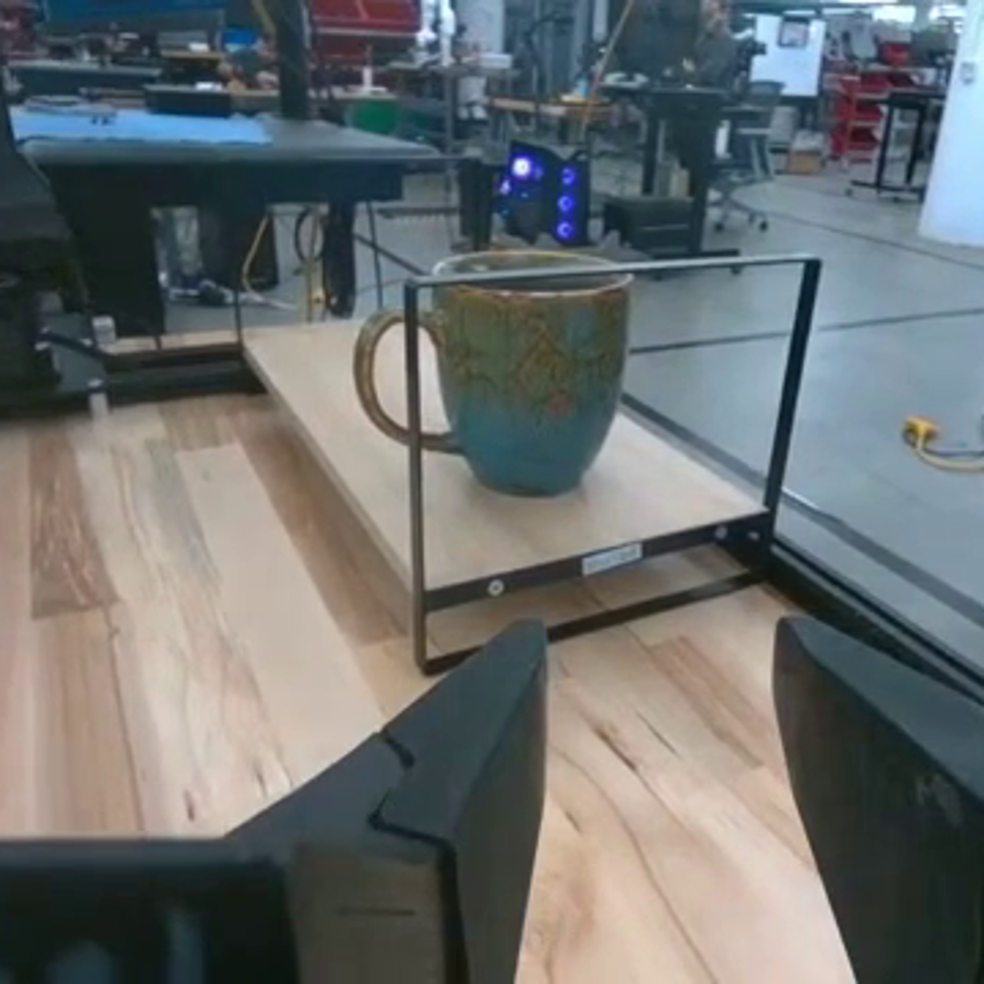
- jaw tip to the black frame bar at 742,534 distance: 385 millimeters.
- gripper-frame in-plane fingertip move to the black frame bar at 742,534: Right 79 millimeters / down 134 millimeters.
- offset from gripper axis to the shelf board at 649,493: Right 29 millimeters / down 117 millimeters.
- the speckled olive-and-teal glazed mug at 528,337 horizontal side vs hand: Left.
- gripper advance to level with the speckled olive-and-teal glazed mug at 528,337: 323 millimeters.
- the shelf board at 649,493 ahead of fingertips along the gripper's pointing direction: 371 millimeters.
